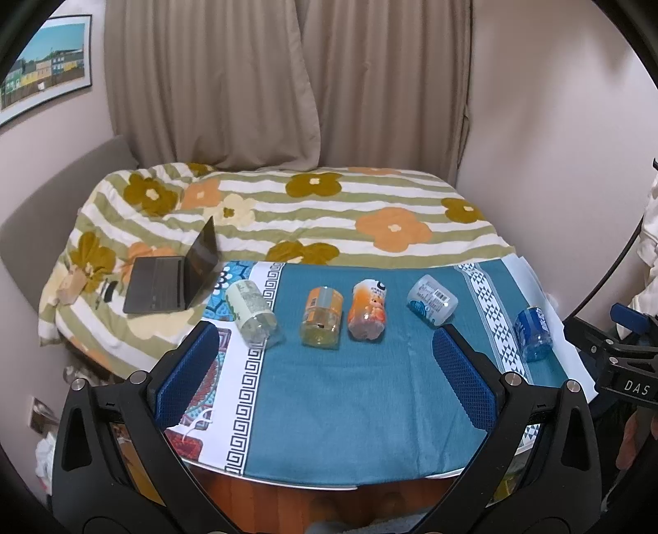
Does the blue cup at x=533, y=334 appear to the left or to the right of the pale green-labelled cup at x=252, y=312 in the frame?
Right.
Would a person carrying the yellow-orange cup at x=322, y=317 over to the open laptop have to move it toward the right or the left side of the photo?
Left.
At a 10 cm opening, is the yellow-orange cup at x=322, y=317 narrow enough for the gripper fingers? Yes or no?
Yes.
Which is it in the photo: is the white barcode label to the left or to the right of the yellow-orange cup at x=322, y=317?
Right.
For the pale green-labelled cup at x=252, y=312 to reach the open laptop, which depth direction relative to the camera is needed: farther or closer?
Farther.
